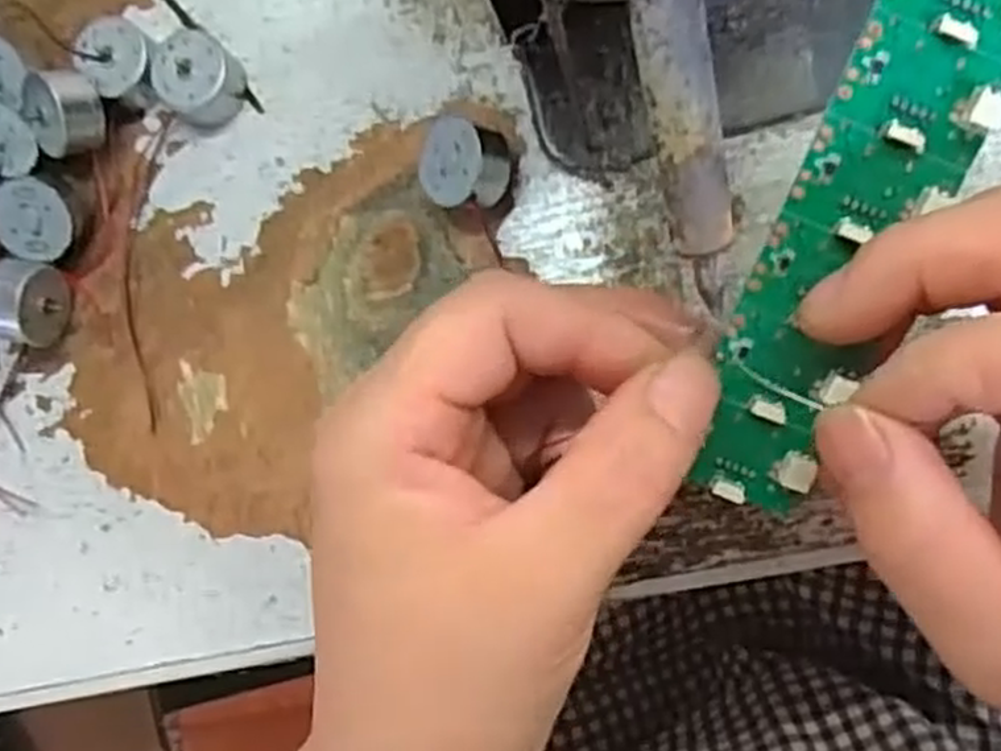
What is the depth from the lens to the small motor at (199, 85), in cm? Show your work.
Edges: (199, 29), (199, 129)
Physical span across the line of sight ≈ 2.9 cm
Span in the image = 129 - 29 = 100 px
Focal length ≈ 980 px
Depth = focal length * physical span / span in the image = 980 * 2.9 / 100 = 28.4 cm
